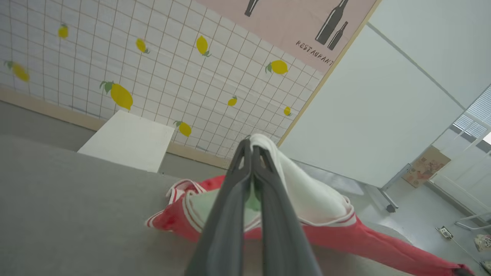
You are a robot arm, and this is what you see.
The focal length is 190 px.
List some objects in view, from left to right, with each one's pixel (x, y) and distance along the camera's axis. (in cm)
1. white board: [127, 139], 63.4 cm
2. white partition panel: [376, 112], 110.1 cm
3. brown cardboard box: [432, 160], 218.5 cm
4. power strip: [443, 230], 162.6 cm

